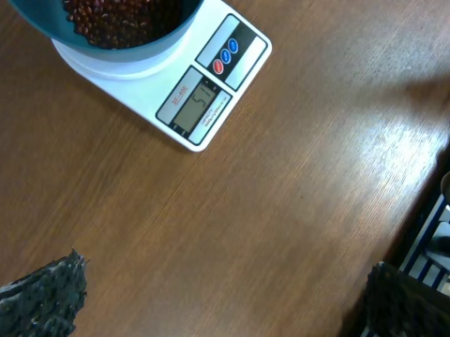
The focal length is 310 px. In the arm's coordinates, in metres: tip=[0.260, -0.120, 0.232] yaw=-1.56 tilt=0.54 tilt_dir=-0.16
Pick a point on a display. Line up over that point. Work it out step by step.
Display: pixel (198, 103)
Where the gripper would land: (206, 215)
Error right in the image: about -0.012 m
Error up in the image: about 0.119 m
Image right, in the arm's axes = (cos(yaw), sin(yaw)) = (cos(-1.56), sin(-1.56)) = (0.011, -1.000)
Image up, in the arm's axes = (-sin(yaw), cos(yaw)) = (1.000, 0.011)
Move = error right * image right + error up * image up = -0.012 * (0.011, -1.000) + 0.119 * (1.000, 0.011) = (0.119, 0.013) m
Goal = tip + move = (0.260, -0.120) + (0.119, 0.013) = (0.379, -0.107) m
Distance to move = sqrt(0.119^2 + 0.013^2) = 0.120 m
Lined up already (within 0.02 m)? 0.120 >= 0.02, so no
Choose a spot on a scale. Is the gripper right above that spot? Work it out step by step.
Scale: pixel (181, 87)
Where the gripper would land: (206, 215)
Error right in the image: about -0.030 m
Error up in the image: about 0.134 m
Image right, in the arm's axes = (cos(yaw), sin(yaw)) = (cos(-1.56), sin(-1.56)) = (0.011, -1.000)
Image up, in the arm's axes = (-sin(yaw), cos(yaw)) = (1.000, 0.011)
Move = error right * image right + error up * image up = -0.030 * (0.011, -1.000) + 0.134 * (1.000, 0.011) = (0.134, 0.031) m
Goal = tip + move = (0.260, -0.120) + (0.134, 0.031) = (0.394, -0.089) m
Distance to move = sqrt(0.134^2 + 0.031^2) = 0.138 m
Lined up (within 0.02 m)? 0.138 >= 0.02, so no
